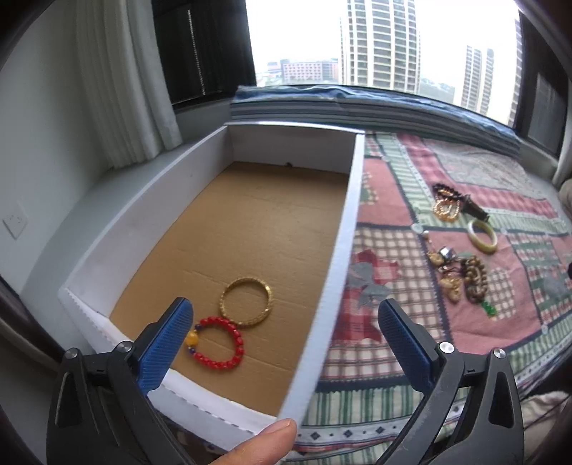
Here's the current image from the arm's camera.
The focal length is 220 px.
The actual distance between the surface at (235, 74) and the surface at (369, 363) is close to 0.908 m.
Of the surface at (163, 332) and the surface at (235, 74), the camera is closer to the surface at (163, 332).
Comparing the surface at (143, 225) and the surface at (235, 183), the smaller distance from the camera belongs to the surface at (143, 225).
From the lens, the surface at (408, 83) is about 0.597 m away.
The surface at (408, 83) and the surface at (143, 225) sit about 0.957 m from each other.
In this image, the depth of the surface at (369, 363) is roughly 0.195 m.
